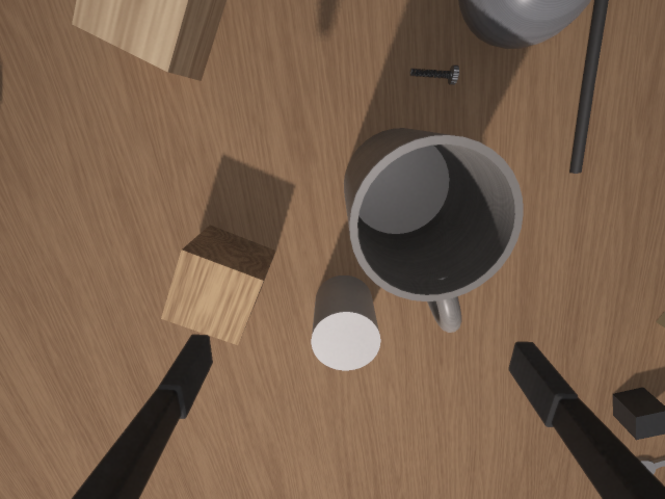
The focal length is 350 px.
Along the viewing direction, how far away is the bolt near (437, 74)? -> Roughly 18.4cm
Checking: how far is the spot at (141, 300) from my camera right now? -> Roughly 24.0cm
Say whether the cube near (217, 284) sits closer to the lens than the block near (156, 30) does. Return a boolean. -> False
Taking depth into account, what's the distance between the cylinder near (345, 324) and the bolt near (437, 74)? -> Roughly 14.2cm
